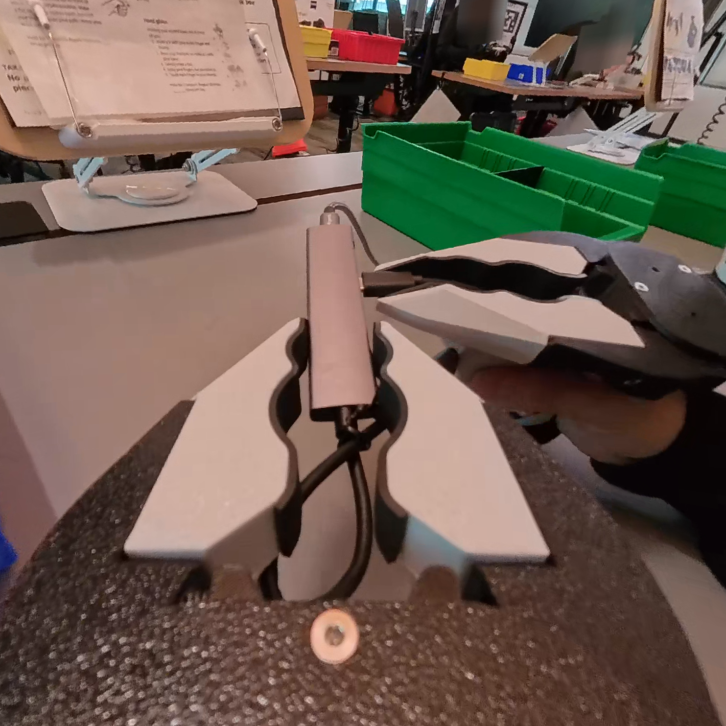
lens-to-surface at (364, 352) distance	5.2 in
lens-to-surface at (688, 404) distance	7.9 in
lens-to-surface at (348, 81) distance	77.1 in
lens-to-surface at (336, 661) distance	1.9 in
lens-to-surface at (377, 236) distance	19.4 in
